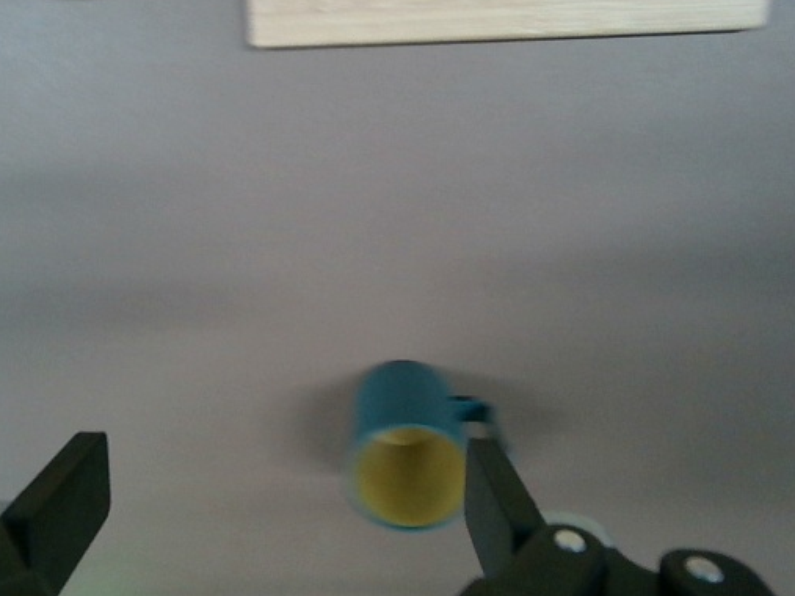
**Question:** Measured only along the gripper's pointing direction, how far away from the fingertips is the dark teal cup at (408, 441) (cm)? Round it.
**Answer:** 31 centimetres from the fingertips.

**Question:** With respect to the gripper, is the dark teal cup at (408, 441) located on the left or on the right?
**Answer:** Going by the photo, right.

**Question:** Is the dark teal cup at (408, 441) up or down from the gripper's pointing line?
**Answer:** The gripper should go down.

